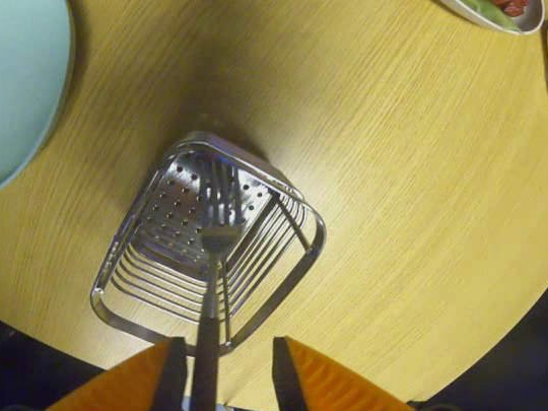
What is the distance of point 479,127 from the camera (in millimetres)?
235

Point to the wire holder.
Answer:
(170, 226)

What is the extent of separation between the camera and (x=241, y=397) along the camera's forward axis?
11.44 inches

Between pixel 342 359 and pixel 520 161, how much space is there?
0.280 meters

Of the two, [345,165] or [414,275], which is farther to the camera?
[414,275]

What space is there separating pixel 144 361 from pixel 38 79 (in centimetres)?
20.9

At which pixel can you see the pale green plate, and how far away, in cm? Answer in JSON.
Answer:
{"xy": [14, 72], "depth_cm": 16.2}

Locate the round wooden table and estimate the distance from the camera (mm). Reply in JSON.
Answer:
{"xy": [290, 90], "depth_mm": 206}

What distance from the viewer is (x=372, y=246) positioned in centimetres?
25.2

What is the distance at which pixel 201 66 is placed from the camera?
0.634 feet

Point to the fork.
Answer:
[210, 284]

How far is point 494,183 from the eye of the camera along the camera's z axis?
254mm

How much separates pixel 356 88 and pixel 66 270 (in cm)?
26.7

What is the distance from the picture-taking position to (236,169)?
204 mm

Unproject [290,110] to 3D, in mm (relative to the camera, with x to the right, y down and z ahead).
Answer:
(12, -72, 210)

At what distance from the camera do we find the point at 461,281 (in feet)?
0.926

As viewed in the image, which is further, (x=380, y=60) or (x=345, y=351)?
(x=345, y=351)

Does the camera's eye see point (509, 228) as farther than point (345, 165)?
Yes

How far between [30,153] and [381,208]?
250 mm

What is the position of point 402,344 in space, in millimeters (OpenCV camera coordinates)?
(137, 161, 298)

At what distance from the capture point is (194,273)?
9.22 inches
